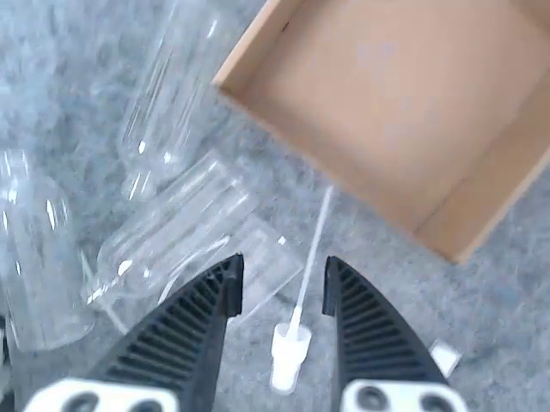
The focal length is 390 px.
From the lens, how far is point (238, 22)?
0.24 meters

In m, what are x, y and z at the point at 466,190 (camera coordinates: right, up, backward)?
(0.113, 0.010, -0.241)

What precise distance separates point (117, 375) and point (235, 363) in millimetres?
190

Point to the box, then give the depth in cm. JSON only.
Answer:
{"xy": [378, 112], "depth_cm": 24.4}

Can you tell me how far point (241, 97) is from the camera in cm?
23.9

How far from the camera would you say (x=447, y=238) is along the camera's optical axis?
221mm

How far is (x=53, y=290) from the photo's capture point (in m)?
0.25

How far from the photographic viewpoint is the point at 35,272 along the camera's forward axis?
0.811ft

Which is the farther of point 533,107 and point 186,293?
point 533,107

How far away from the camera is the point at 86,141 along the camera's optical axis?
9.35 inches

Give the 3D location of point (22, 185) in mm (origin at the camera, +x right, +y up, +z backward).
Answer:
(-160, 13, -239)

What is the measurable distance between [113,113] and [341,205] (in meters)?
0.15

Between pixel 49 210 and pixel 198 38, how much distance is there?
0.459 feet

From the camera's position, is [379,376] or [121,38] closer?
[379,376]

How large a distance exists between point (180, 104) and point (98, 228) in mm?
93

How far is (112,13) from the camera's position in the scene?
0.765ft

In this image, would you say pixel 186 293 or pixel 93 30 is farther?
pixel 93 30

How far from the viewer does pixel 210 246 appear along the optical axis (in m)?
0.25
